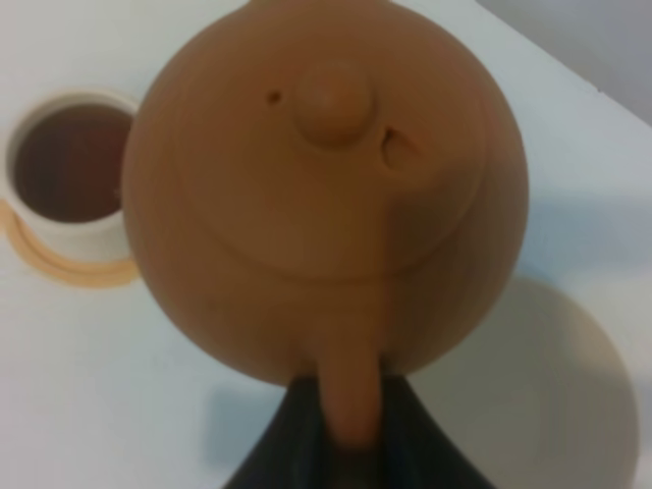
Input: Which object, the spot at pixel column 323, row 158 or the spot at pixel column 615, row 285, has more distance to the camera?
Output: spot at pixel column 615, row 285
Input: Which object, the spot at pixel column 603, row 295 or the spot at pixel column 26, row 382, has more distance to the camera?
Output: spot at pixel column 603, row 295
Input: Which object, the spot at pixel column 580, row 466 or the spot at pixel column 590, row 233, has more distance to the camera?
Output: spot at pixel column 590, row 233
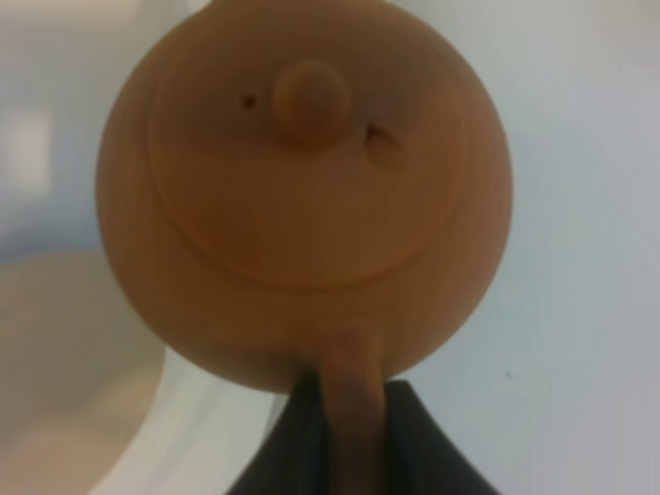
Input: Which object, the spot at pixel column 628, row 446 or the spot at pixel column 118, row 404, has more distance to the camera?
Output: spot at pixel column 628, row 446
